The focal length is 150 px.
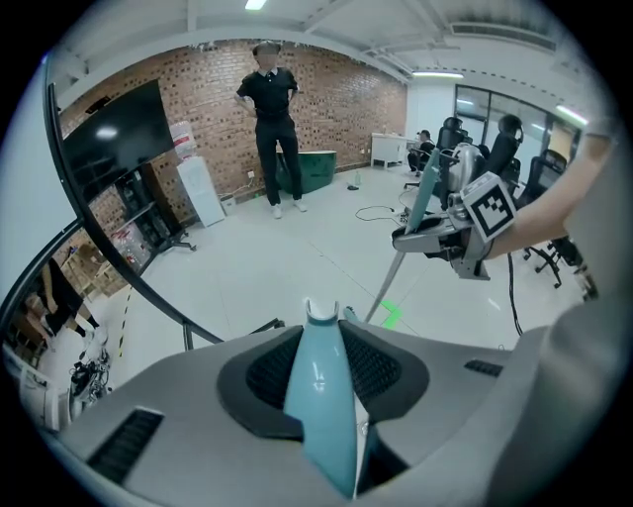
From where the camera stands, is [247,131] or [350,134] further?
[350,134]

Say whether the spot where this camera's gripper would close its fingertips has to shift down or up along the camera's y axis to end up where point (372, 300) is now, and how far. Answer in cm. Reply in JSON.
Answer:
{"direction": "down", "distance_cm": 21.2}

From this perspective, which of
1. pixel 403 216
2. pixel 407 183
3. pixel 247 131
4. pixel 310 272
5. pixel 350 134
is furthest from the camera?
pixel 350 134

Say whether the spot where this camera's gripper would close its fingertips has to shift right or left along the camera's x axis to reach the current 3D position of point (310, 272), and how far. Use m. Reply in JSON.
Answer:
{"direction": "left", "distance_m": 0.056}

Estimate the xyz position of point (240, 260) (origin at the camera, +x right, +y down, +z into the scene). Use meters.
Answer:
(-0.592, 0.062, 1.073)

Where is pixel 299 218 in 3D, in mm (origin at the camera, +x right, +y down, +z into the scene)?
(-182, -345, 1450)

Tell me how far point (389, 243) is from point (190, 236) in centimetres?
205.8

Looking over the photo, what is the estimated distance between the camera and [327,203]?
164.9cm

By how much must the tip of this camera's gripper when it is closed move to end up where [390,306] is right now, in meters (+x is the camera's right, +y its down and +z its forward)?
(0.388, 0.239, 0.627)

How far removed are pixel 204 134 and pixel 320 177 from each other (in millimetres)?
1566

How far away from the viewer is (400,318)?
26.82 inches

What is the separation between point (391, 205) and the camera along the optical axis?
1.562 meters

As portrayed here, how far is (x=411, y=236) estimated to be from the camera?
20.6 centimetres

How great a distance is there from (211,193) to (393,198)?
214.4cm

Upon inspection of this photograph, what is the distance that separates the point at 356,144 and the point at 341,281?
2890mm

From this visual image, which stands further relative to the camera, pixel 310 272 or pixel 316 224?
pixel 316 224

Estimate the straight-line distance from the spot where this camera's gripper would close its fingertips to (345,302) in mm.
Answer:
728

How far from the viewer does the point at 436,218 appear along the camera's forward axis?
0.666 ft

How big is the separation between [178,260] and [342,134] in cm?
302.4

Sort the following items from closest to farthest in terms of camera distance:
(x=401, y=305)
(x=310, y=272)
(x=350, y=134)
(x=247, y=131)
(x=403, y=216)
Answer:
1. (x=401, y=305)
2. (x=310, y=272)
3. (x=403, y=216)
4. (x=247, y=131)
5. (x=350, y=134)

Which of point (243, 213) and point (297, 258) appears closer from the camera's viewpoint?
point (297, 258)

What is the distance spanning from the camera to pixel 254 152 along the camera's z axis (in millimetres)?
1643

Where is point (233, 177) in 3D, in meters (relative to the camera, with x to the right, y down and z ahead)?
(-1.088, -0.981, 1.668)

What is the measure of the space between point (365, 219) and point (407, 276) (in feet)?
2.327

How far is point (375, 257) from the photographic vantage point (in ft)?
3.311

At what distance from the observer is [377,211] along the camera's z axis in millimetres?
1468

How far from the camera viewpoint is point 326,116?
1.869m
